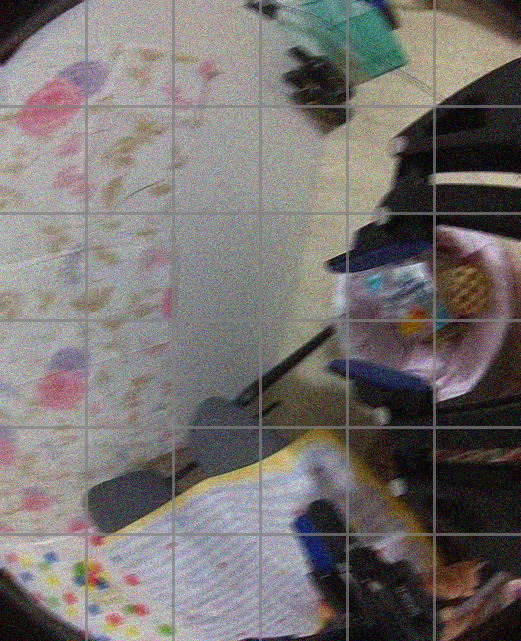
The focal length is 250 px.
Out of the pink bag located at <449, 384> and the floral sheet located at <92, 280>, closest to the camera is the pink bag.
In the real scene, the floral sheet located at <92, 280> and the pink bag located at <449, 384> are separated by 23 inches, point to point.
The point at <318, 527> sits 4 inches from the camera.
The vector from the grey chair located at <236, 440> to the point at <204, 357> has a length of 13 inches.
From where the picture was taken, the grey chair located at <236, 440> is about 12 inches away.
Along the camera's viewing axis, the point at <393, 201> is 3 inches out.
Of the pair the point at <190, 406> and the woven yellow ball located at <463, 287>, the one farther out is the point at <190, 406>.
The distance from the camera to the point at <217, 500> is 18 inches.
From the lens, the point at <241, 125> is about 15 inches away.
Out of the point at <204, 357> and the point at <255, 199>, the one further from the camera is the point at <204, 357>.
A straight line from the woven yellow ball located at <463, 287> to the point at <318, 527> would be 13 inches long.
